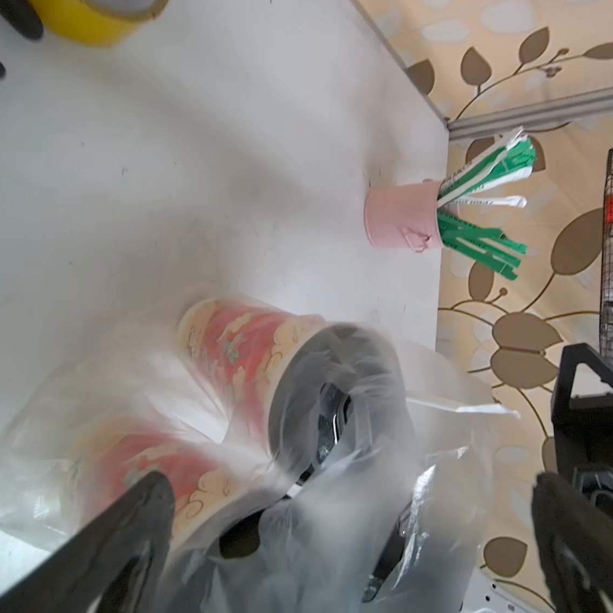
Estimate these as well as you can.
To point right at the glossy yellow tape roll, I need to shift 16.7cm to the left and 12.5cm up.
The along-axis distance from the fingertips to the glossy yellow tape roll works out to 19.8cm.
